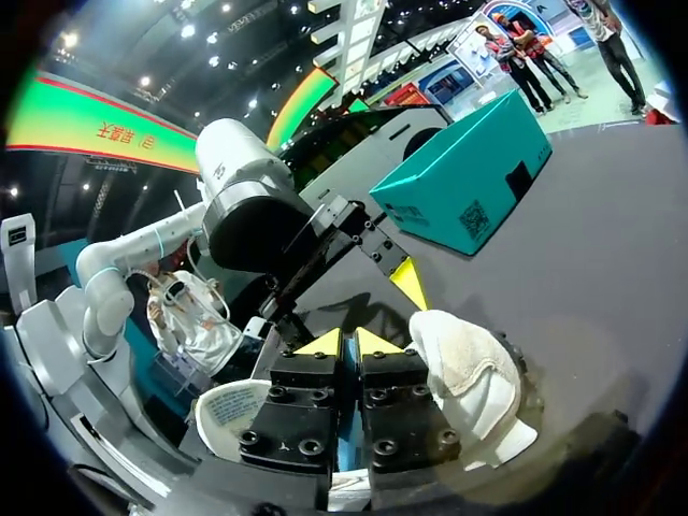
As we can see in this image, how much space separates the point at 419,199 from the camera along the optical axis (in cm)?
31.4

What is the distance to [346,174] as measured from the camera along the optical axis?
246.7cm

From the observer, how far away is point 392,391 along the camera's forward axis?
68mm

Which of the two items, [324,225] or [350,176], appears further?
[350,176]

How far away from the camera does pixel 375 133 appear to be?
94.84 inches

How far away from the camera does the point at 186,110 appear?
12.869ft

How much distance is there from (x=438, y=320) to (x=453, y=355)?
18mm

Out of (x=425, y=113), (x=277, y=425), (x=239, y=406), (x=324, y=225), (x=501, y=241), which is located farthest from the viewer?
(x=425, y=113)

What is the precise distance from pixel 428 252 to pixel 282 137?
21.326 feet

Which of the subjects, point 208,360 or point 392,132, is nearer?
point 208,360

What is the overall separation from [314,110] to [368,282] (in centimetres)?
662.1

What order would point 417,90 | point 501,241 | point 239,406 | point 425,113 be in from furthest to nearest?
1. point 417,90
2. point 425,113
3. point 501,241
4. point 239,406

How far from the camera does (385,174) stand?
2517 mm

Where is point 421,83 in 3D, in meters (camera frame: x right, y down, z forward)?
(2.207, -4.984, 5.351)

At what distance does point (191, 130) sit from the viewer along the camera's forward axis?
4.62m

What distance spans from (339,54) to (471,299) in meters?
7.64

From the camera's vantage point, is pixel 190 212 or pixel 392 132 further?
pixel 392 132

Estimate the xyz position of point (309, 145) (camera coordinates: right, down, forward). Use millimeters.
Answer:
(-474, -1206, 2486)

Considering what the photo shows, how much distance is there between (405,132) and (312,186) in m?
1.29

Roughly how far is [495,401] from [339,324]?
1.333 feet

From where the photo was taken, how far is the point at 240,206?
0.13m

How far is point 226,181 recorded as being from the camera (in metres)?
0.20

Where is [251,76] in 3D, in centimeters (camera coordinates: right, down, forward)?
(-266.3, -463.8, 447.9)
